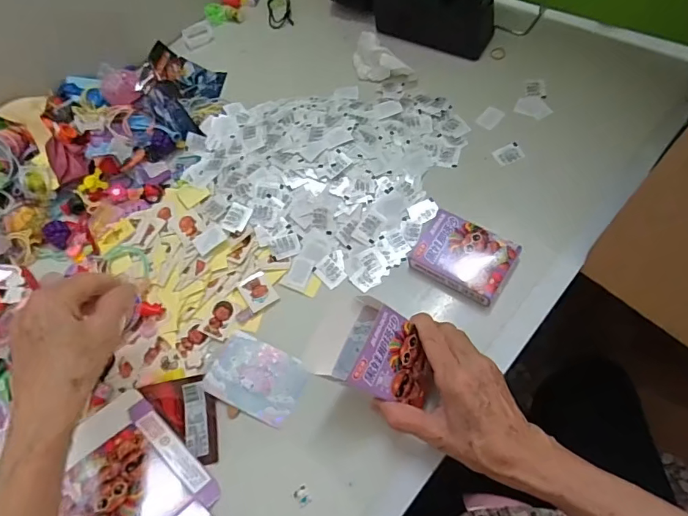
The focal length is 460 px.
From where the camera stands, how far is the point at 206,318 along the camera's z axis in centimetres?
47.9

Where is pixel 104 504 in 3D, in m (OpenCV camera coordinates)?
(-0.191, 0.198, 0.389)

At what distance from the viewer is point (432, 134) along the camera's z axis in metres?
0.541

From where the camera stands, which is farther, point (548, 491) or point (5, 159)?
point (5, 159)

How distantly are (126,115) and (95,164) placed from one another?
7.1cm

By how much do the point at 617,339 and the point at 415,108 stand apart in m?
0.464

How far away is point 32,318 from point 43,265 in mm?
268

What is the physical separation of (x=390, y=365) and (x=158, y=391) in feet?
0.754

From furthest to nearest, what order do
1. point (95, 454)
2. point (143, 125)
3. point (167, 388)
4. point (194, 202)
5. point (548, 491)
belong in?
1. point (143, 125)
2. point (194, 202)
3. point (167, 388)
4. point (95, 454)
5. point (548, 491)

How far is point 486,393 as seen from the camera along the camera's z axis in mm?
338

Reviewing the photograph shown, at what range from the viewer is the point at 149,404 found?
44.6cm

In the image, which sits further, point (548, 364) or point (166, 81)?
point (548, 364)

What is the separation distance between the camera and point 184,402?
446 mm

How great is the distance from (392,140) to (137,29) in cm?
48.1

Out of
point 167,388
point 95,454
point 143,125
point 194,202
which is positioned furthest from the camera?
point 143,125

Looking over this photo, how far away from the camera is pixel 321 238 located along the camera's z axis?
1.629ft

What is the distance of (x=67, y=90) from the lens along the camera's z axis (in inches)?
23.94

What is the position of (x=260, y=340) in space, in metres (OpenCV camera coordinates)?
(-0.081, 0.081, 0.461)

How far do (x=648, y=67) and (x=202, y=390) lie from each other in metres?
0.611

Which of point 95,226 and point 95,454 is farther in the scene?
point 95,226

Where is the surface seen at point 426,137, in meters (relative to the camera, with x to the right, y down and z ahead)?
(0.098, -0.141, 0.539)

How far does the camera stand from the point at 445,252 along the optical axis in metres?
0.449

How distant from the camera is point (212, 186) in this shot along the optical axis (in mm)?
532
